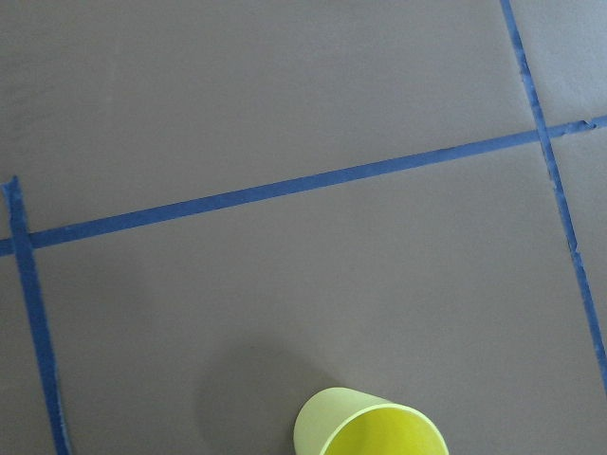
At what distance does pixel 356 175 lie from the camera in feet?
1.06

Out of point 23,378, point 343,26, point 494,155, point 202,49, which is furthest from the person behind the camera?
point 494,155

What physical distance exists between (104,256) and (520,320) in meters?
0.31

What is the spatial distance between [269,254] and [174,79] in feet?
0.44

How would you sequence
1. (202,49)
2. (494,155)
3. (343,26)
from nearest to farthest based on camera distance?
(202,49) < (343,26) < (494,155)

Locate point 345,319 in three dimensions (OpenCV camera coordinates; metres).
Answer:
(0.029, 0.064, 0.312)

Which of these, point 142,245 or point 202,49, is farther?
point 202,49

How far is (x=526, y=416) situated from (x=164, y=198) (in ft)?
1.03

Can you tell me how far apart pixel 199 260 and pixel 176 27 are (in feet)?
0.52

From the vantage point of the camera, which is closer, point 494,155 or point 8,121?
point 8,121

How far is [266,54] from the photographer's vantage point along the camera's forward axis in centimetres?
31.5

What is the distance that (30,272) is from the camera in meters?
0.26

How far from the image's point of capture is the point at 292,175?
0.31 meters

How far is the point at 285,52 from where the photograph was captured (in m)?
0.32

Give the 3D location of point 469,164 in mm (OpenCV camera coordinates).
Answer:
(130, -52, 347)

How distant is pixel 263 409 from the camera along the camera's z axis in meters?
0.29

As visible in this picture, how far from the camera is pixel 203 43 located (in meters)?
0.30

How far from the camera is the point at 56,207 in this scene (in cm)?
27.2

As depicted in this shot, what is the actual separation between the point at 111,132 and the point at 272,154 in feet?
0.35

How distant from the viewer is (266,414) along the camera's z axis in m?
0.29

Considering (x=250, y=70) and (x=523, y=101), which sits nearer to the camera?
(x=250, y=70)

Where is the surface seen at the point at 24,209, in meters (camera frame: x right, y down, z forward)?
(-0.169, -0.013, 0.266)

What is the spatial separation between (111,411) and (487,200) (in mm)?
305
